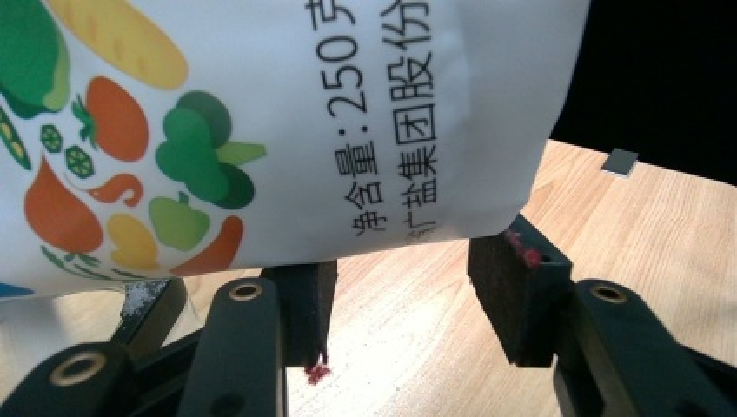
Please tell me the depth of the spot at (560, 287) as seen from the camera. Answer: approximately 73 millimeters
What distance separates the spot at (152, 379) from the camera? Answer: approximately 62 millimeters
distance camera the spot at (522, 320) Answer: approximately 76 millimeters
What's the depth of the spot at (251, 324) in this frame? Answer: approximately 61 millimeters
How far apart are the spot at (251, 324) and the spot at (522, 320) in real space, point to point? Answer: approximately 52 millimeters
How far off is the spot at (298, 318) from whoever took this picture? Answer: approximately 75 millimeters
